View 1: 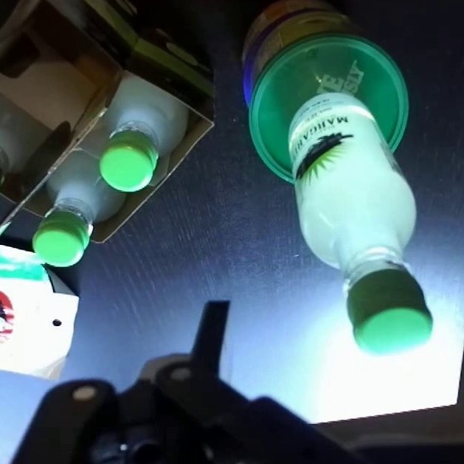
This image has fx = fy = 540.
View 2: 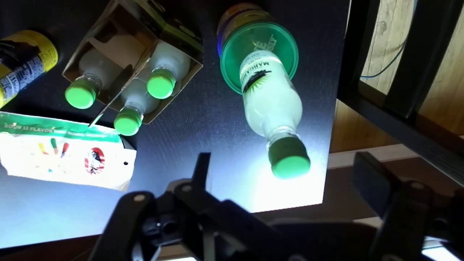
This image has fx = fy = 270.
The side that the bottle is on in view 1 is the left.
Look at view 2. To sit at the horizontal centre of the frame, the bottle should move right.
